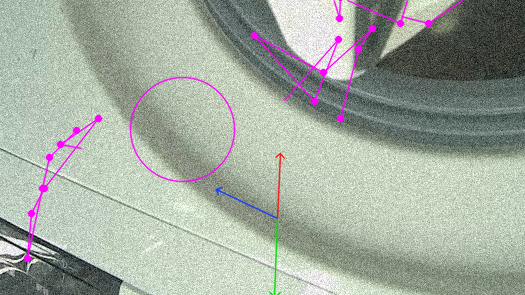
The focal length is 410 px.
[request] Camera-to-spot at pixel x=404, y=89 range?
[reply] roughly 6.2 in
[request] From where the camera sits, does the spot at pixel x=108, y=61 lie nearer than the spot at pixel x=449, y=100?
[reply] no
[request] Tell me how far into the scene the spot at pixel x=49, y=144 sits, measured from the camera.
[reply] roughly 9.2 in
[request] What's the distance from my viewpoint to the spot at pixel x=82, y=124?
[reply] roughly 8.8 in
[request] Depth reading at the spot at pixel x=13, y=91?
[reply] roughly 9.6 in
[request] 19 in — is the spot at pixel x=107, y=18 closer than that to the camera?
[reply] yes
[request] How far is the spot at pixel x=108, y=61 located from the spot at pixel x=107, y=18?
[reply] roughly 1.0 in
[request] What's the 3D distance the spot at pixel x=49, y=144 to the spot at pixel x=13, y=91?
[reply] roughly 1.5 in
